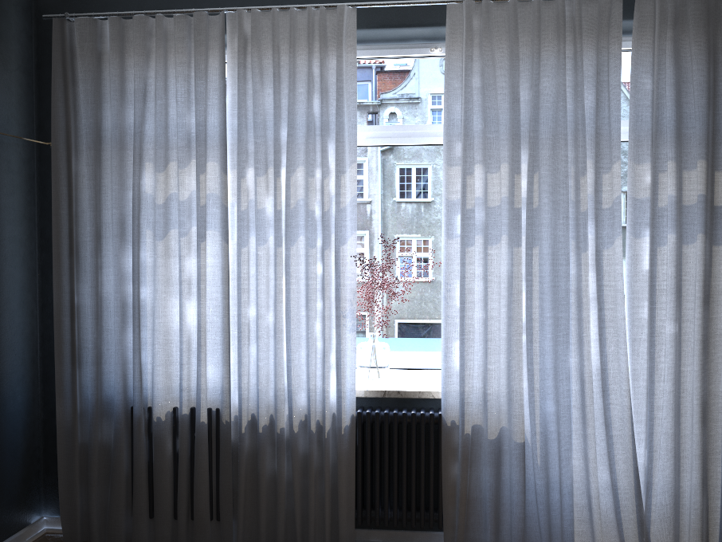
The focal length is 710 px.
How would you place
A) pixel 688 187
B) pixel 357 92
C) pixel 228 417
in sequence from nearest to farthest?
pixel 688 187 < pixel 228 417 < pixel 357 92

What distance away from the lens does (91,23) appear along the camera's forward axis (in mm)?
3693

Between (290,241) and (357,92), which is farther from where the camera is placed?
(357,92)

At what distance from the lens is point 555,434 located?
345 centimetres

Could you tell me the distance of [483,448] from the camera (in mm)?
3495

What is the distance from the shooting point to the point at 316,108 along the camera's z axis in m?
3.58

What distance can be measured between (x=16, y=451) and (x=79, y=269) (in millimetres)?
1013

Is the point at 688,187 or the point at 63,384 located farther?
the point at 63,384

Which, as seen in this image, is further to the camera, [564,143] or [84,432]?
[84,432]

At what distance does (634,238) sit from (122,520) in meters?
2.98

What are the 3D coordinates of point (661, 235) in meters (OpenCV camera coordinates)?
(1.43, -0.17, 3.37)

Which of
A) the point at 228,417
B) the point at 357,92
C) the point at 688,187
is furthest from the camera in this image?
the point at 357,92

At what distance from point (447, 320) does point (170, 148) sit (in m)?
1.68

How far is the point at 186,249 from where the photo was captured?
367 cm

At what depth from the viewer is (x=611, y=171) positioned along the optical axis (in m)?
3.41

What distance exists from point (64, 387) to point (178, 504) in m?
0.87

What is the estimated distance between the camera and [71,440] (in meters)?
3.71

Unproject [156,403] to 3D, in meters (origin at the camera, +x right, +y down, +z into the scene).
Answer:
(-1.07, 0.69, 3.66)

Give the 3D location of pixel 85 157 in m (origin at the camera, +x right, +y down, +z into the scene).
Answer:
(-1.43, -0.59, 3.70)

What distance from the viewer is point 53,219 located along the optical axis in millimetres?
3709

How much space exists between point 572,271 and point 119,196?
7.64 ft

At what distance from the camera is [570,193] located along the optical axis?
3.44m

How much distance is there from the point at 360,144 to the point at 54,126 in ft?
5.28
